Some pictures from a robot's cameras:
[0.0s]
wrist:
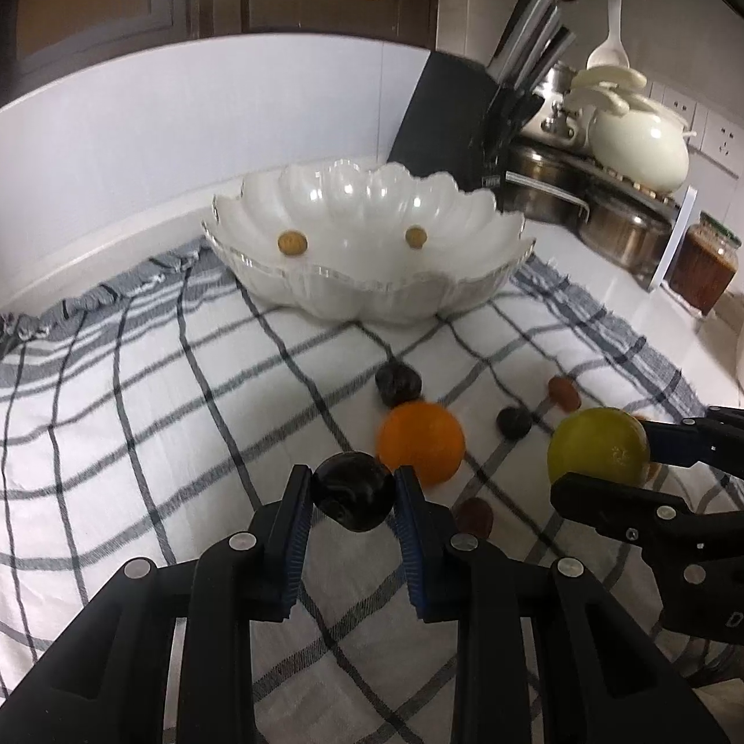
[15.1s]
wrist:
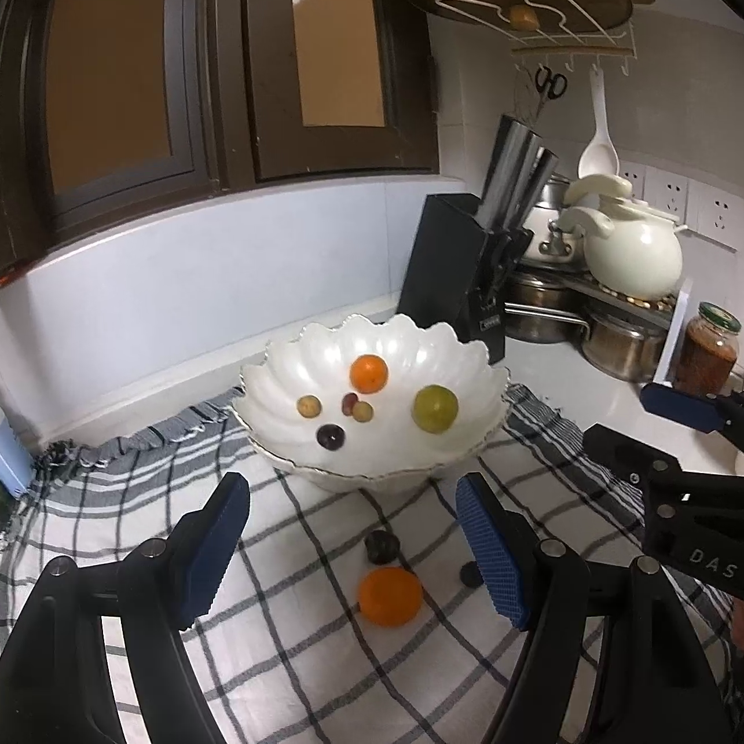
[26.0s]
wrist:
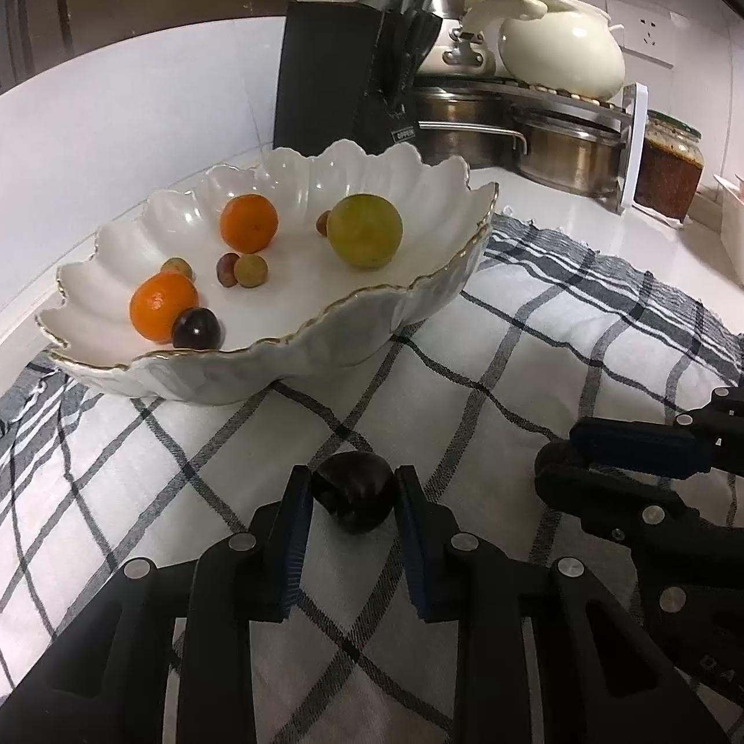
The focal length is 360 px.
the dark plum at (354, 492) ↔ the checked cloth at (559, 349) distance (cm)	14.1
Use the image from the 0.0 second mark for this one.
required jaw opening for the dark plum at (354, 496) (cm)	2.9
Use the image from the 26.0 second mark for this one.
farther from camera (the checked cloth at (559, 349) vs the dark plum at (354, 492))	checked cloth
